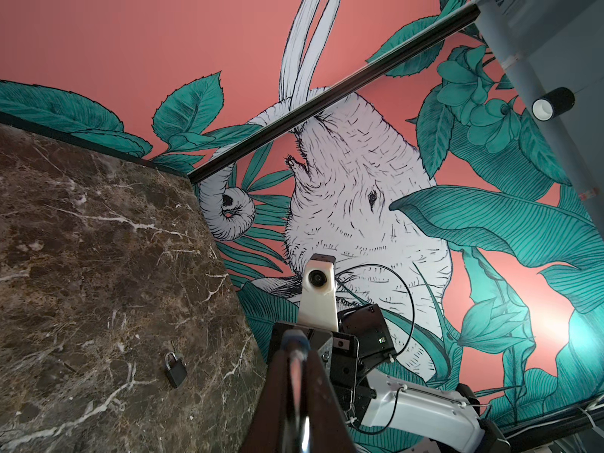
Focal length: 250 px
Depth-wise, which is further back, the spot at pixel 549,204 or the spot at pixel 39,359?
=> spot at pixel 549,204
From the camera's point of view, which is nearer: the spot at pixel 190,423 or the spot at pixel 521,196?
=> spot at pixel 190,423
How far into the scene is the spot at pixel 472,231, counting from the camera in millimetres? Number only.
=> 721
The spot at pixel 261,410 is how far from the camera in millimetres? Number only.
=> 67
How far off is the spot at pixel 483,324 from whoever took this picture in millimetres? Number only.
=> 724
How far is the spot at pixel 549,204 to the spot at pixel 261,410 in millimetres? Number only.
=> 911
